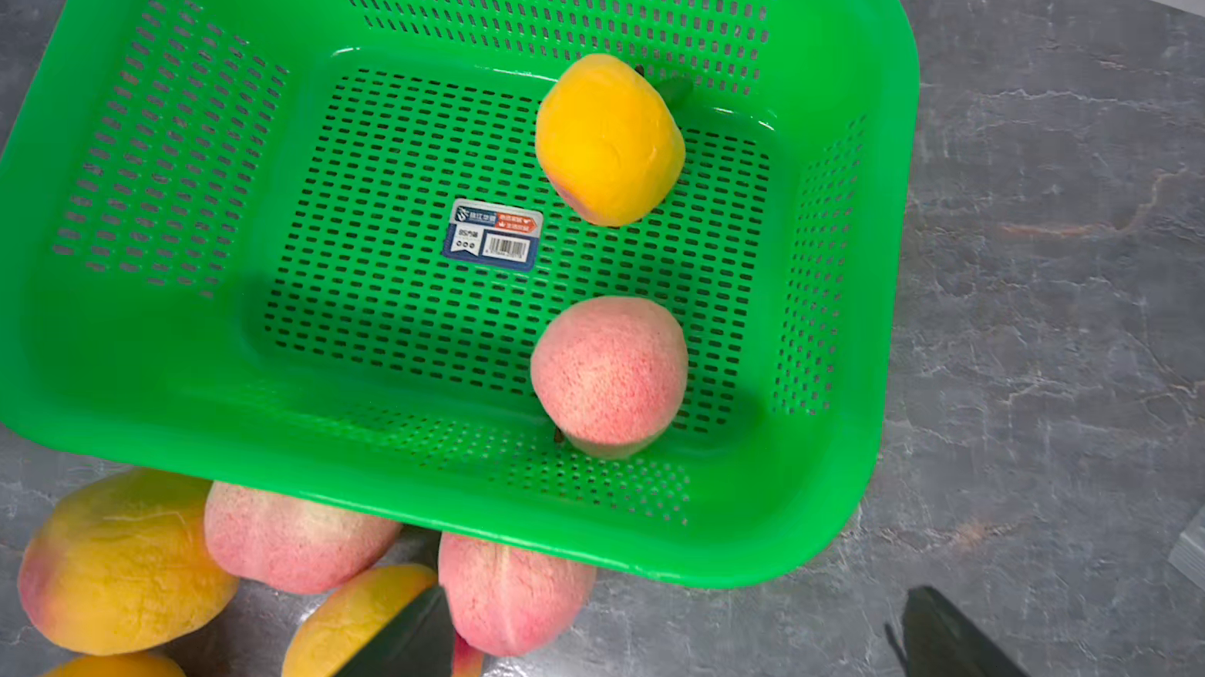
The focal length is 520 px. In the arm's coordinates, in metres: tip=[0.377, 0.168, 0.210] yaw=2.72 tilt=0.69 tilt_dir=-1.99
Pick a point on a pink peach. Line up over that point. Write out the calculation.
Pink peach: at (609, 373)
Going straight down, the gripper lands at: (672, 534)
Offset right in the image ≈ -0.028 m
Offset up in the image ≈ 0.060 m
Image right, in the arm's axes = (cos(yaw), sin(yaw)) = (cos(2.72), sin(2.72)) = (-0.912, 0.409)
Image up, in the arm's axes = (-sin(yaw), cos(yaw)) = (-0.409, -0.912)
Move = offset right · image right + offset up · image up = -0.028 · (-0.912, 0.409) + 0.060 · (-0.409, -0.912) = (0.001, -0.066) m
Target = tip + move = (0.377, 0.168) + (0.001, -0.066) = (0.378, 0.102) m
Length of the move = √(0.001² + (-0.066)²) = 0.066 m
Already lined up (within 0.02 m)? 0.066 ≥ 0.02, so no
